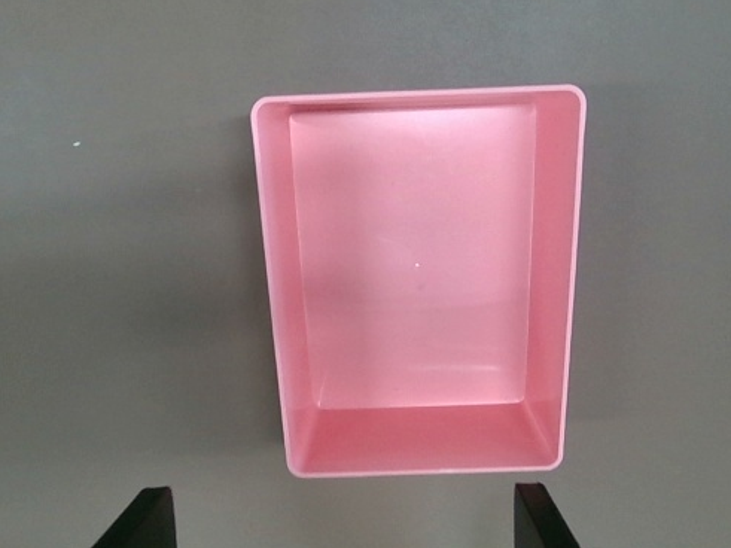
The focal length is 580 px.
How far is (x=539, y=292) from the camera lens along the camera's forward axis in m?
0.524

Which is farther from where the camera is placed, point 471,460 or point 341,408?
point 341,408

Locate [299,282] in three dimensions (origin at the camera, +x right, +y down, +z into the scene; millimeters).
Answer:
(-62, 8, 554)

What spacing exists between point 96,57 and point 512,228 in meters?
0.397

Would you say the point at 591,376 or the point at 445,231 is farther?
the point at 591,376

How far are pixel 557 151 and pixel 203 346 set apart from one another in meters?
0.378

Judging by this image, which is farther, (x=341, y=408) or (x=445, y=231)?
(x=341, y=408)

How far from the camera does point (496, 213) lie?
530mm

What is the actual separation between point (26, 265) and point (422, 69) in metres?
0.415

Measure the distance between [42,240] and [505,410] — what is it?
48.0 cm

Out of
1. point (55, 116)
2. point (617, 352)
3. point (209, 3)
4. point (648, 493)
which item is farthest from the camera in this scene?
point (648, 493)

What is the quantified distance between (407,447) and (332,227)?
21.7 centimetres

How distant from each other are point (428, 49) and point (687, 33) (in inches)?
8.61

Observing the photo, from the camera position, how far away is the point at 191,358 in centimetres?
58.3

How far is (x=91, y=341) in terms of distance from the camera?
58.1 cm

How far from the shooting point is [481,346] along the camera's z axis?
1.871ft

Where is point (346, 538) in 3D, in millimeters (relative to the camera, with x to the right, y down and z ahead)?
(-22, 298, 643)

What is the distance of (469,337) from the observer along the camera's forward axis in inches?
22.34

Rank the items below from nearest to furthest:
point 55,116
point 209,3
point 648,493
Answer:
1. point 209,3
2. point 55,116
3. point 648,493

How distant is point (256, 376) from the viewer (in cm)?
58.6

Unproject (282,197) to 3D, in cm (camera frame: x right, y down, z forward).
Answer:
(-7.0, -6.4, 48.8)

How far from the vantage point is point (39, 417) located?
1.999 feet

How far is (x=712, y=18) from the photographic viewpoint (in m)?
0.473
